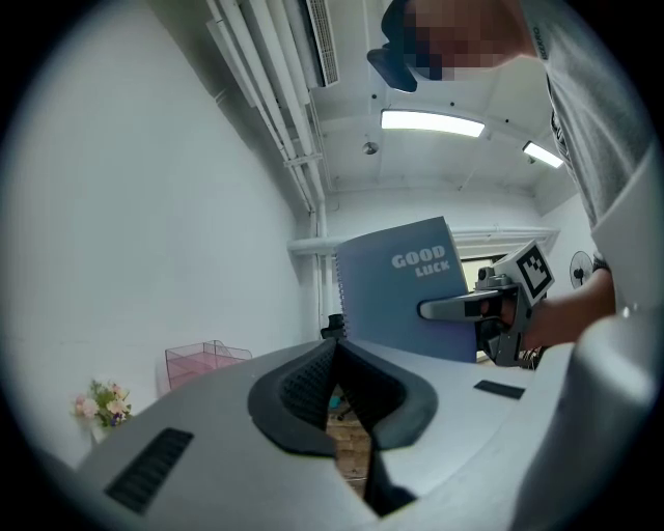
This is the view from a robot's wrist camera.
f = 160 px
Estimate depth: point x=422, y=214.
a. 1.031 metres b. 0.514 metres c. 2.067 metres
c
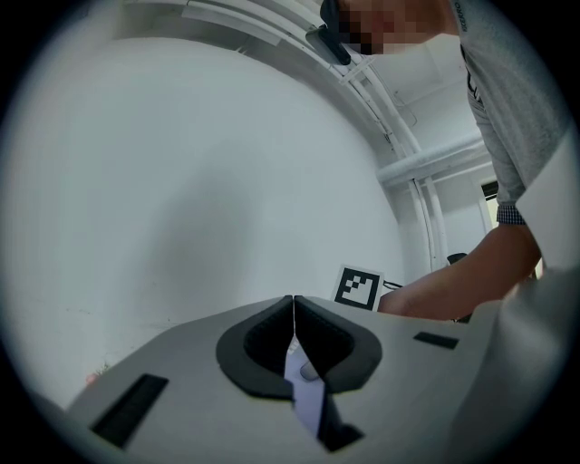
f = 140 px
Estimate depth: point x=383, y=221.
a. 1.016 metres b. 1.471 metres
a
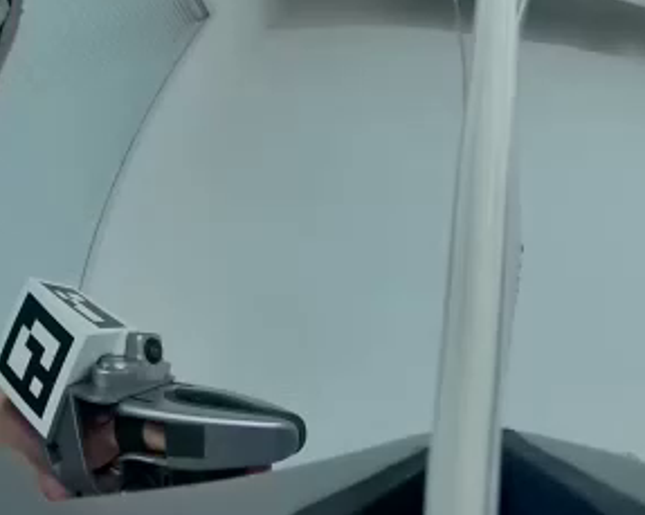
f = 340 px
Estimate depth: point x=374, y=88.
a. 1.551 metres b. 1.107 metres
b
